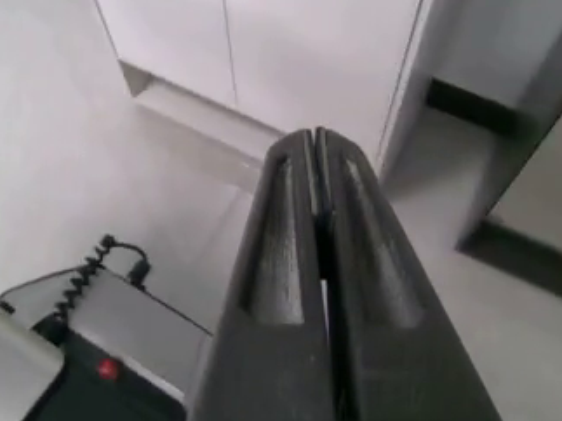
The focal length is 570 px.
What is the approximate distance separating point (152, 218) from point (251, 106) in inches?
12.15

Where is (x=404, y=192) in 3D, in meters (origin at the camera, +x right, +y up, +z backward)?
(0.242, 0.037, -1.121)

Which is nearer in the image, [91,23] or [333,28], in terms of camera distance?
[333,28]

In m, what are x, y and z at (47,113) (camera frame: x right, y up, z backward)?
(-0.485, 0.202, -1.169)

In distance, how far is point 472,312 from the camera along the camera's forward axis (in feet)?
3.487

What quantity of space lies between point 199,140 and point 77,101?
0.899ft

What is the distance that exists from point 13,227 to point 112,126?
27.6cm

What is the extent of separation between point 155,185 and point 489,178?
0.648m

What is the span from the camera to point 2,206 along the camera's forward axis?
3.674 feet

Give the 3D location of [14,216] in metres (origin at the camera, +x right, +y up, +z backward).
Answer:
(-0.522, -0.011, -1.113)

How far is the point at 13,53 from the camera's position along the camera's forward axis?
3.956ft

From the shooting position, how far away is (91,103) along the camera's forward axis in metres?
1.174

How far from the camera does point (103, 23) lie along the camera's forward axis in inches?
45.87

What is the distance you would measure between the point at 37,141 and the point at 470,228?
879mm

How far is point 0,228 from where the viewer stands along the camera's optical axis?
3.633 feet

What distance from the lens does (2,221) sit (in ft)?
3.647

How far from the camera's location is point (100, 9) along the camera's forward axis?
1.132 metres

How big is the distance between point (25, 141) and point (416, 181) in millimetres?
796

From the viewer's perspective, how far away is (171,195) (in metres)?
1.123
